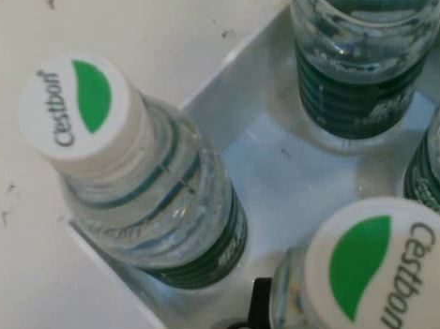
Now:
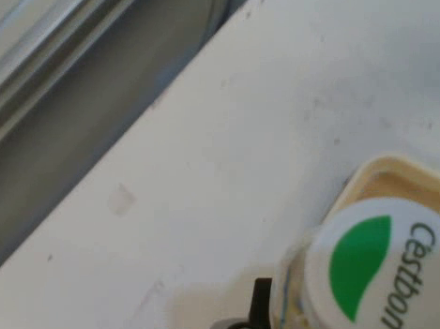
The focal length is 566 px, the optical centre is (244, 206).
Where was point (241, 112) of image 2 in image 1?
out of view
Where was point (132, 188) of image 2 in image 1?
out of view
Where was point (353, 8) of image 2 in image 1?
out of view
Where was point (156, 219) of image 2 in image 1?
out of view
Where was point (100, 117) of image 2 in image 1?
out of view
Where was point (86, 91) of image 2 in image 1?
out of view
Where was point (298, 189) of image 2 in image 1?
out of view
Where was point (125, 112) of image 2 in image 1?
out of view
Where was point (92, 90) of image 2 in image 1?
out of view
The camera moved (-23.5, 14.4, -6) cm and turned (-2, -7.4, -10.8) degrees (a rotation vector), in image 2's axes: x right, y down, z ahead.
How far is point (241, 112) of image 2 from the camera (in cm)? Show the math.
Match in image 1: out of view, so can't triangulate
Estimated depth ≈ 44.1 cm
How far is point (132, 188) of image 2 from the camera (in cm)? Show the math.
Match in image 1: out of view, so can't triangulate
Estimated depth ≈ 44.2 cm
